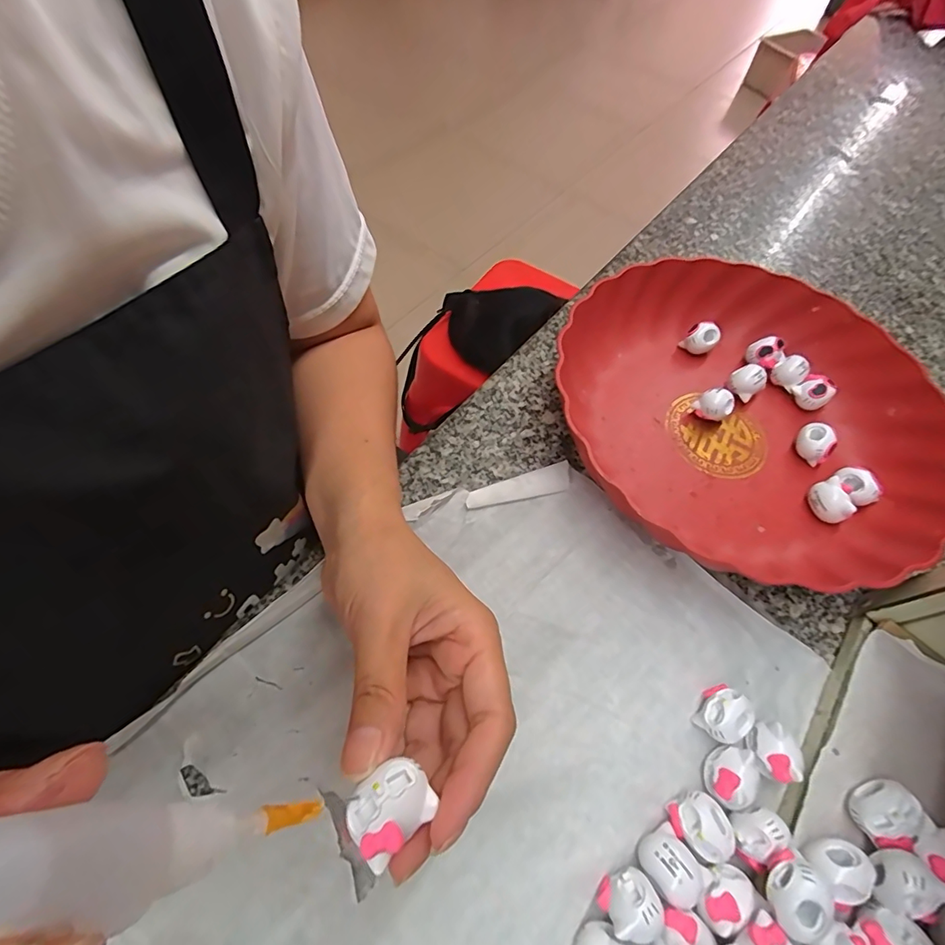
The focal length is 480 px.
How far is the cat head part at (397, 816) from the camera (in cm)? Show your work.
Edges: (424, 771), (356, 845)
Real size: about 2.9 cm
Apparent size = sqrt((424 - 356)^2 + (845 - 771)^2) = 100 px
Distance from the camera = focal length * real size / apparent size = 480 * 2.9 / 100 = 13.9 cm
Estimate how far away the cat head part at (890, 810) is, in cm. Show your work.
Edges: (853, 788), (912, 850)
Real size: about 3.6 cm
Apparent size = sqrt((912 - 853)^2 + (850 - 788)^2) = 86 px
Distance from the camera = focal length * real size / apparent size = 480 * 3.6 / 86 = 20.1 cm
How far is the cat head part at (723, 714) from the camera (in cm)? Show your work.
Edges: (701, 696), (753, 728)
Real size: about 2.9 cm
Apparent size = sqrt((753 - 701)^2 + (728 - 696)^2) = 61 px
Distance from the camera = focal length * real size / apparent size = 480 * 2.9 / 61 = 22.8 cm
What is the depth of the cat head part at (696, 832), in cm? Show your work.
Edges: (682, 794), (725, 863)
Real size: about 3.5 cm
Apparent size = sqrt((725 - 682)^2 + (863 - 794)^2) = 81 px
Distance from the camera = focal length * real size / apparent size = 480 * 3.5 / 81 = 20.7 cm
